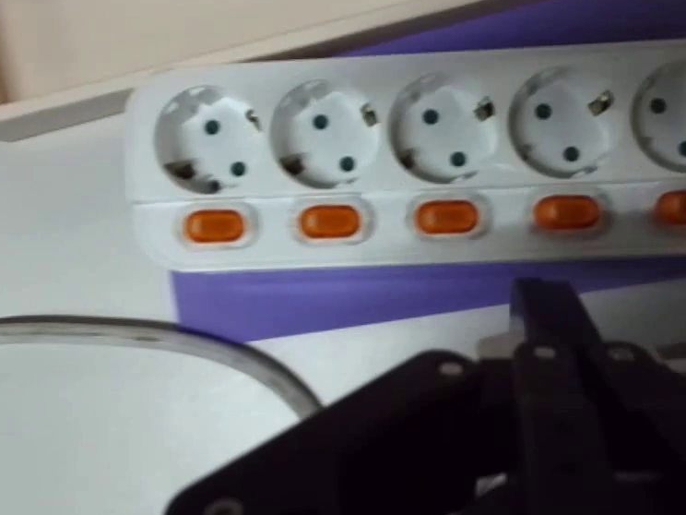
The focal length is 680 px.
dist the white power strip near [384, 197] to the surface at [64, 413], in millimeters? 168 millimeters
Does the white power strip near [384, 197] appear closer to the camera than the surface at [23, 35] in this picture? yes
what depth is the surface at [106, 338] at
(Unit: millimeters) 291 millimeters
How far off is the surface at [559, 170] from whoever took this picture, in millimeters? 241 millimeters
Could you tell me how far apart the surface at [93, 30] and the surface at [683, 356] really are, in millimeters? 276 millimeters
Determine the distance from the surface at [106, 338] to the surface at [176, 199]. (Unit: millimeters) 77 millimeters
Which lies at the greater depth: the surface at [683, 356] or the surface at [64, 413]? the surface at [64, 413]
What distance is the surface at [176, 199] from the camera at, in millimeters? 250 millimeters
